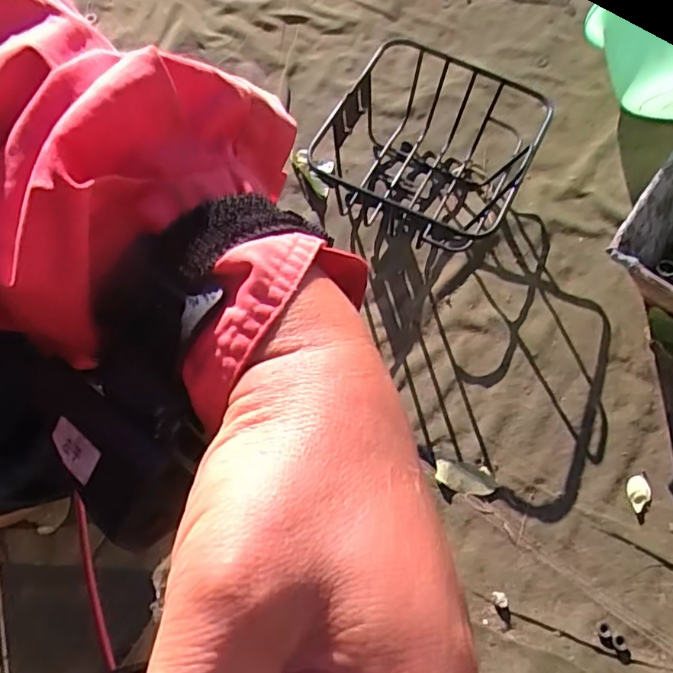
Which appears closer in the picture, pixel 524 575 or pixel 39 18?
pixel 39 18

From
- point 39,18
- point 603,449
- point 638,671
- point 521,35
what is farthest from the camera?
point 521,35

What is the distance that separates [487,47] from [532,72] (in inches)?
2.79

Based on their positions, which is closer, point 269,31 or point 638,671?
point 638,671

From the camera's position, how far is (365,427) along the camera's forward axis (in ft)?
0.486

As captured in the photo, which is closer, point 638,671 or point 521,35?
point 638,671

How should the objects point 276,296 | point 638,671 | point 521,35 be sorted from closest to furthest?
point 276,296 < point 638,671 < point 521,35

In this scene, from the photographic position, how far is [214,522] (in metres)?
0.131

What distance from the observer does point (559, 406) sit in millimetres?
689

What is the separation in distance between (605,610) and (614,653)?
0.039 meters

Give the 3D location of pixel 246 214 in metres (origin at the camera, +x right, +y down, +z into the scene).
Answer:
(-0.027, -0.037, 0.180)

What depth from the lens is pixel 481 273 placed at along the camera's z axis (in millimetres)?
741

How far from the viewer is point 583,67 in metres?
0.819

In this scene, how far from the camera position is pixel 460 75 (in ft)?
2.445

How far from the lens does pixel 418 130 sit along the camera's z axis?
0.787 m

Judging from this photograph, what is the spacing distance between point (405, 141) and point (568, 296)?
292mm

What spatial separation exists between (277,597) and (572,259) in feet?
2.321

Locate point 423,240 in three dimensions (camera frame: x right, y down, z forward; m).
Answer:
(0.108, -0.118, 0.730)

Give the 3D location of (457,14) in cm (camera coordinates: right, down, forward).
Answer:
(17.2, -45.8, 84.4)

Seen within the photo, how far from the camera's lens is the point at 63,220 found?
162 mm

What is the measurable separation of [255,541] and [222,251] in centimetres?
8.2

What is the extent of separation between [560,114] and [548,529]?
54.7 cm

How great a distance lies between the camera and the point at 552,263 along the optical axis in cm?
73.3
